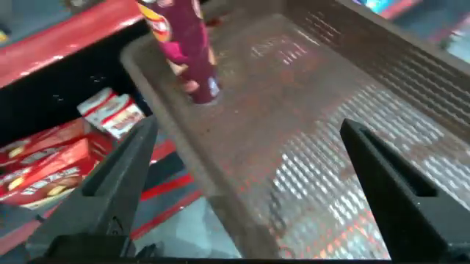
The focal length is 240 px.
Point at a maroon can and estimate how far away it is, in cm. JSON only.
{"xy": [173, 15], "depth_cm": 27.1}
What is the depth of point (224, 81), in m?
0.449
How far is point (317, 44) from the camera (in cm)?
46.9
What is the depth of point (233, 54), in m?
0.475
